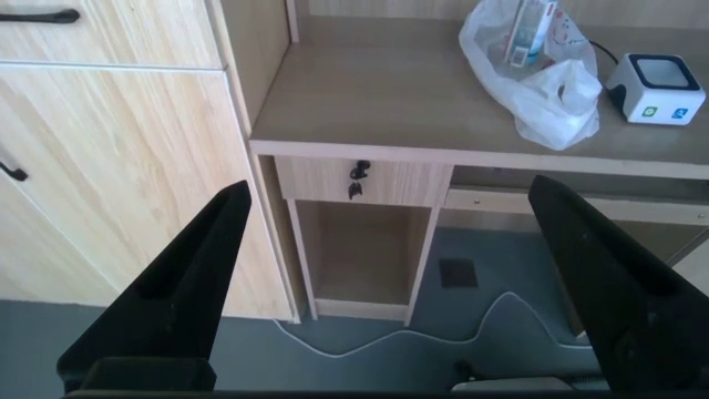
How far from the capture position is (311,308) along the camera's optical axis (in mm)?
1016

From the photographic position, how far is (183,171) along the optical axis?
0.607 meters

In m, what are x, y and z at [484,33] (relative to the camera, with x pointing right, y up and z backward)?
(0.257, 0.338, -0.698)

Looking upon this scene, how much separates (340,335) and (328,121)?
2.230 ft

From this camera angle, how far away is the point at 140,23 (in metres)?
0.434

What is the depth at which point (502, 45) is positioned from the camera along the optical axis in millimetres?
678

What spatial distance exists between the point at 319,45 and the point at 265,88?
196mm

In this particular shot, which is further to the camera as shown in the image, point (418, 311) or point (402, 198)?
point (418, 311)

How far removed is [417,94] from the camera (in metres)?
0.636

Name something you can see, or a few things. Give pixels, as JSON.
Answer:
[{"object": "bag", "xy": [532, 77]}]

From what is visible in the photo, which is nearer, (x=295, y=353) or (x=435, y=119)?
(x=435, y=119)

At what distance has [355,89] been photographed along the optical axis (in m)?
0.644

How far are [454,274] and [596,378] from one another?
17.80 inches

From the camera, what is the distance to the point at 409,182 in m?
0.615

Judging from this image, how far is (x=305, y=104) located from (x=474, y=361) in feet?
2.713

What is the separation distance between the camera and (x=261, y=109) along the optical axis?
0.605 metres

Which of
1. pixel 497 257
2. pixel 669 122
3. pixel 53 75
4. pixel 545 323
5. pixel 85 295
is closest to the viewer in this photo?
pixel 53 75

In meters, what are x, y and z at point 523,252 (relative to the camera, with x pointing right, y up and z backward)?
(0.577, -0.145, -1.222)
